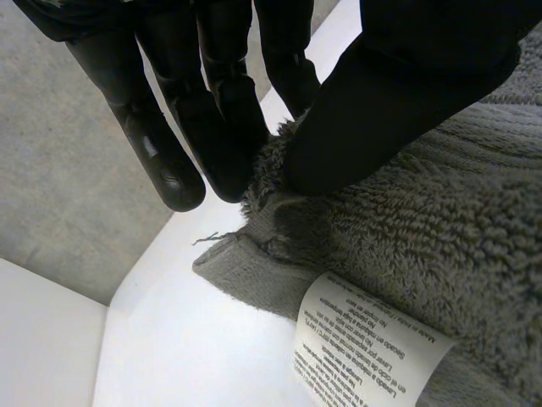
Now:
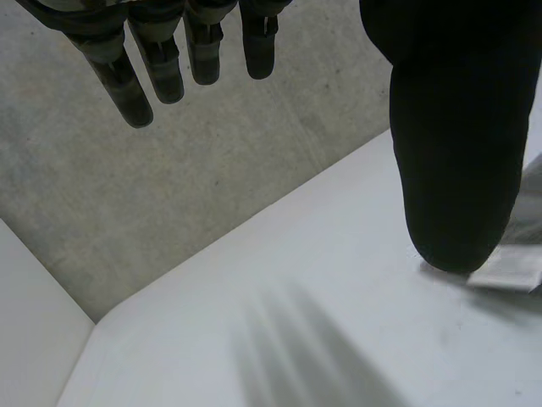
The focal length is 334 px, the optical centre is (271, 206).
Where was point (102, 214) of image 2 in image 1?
[58, 182]
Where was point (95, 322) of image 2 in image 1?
[106, 305]
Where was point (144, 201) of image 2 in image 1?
[103, 149]
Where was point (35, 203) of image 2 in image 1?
out of view
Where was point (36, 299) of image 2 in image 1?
[20, 303]
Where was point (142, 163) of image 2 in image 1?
[80, 101]
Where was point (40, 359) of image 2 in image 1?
[49, 366]
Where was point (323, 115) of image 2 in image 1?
out of view
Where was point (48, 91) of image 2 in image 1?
out of view
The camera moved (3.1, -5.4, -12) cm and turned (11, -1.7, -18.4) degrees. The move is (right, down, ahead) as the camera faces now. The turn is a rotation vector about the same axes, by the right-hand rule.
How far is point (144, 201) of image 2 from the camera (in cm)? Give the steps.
In image 1: (103, 149)
Lens distortion: small
With the camera's turn undone = (103, 149) rotated by (-11, 1.7, 18.4) degrees = (135, 167)
Shift in y = 167 − 201 = -34 px
Pixels from centre = 167 − 206 = -39 px
Depth = (focal length × move down − pixels from centre × move ahead) ÷ shift = (334 × (-5.4) − (-39) × (-12)) ÷ (-34) = (-1803.6 − 468) ÷ (-34) = -2271.6 ÷ (-34) = 66.8 cm
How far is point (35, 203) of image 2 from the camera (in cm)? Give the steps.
In image 1: out of view, so can't triangulate
Depth by eye ≈ 60.6 cm
